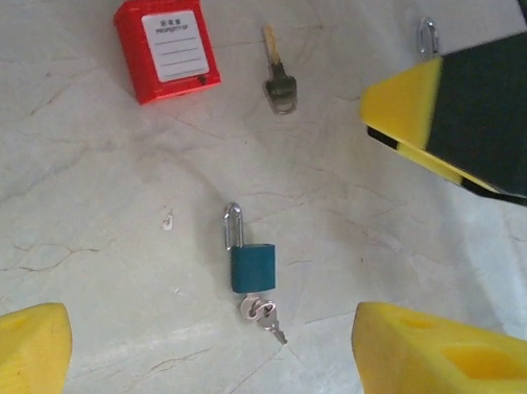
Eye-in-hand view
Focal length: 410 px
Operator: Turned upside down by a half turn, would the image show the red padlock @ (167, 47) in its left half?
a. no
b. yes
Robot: a.
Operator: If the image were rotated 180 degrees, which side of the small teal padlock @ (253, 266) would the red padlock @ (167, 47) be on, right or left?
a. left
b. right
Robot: b.
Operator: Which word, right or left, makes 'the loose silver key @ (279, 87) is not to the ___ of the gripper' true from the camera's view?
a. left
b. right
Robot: a.
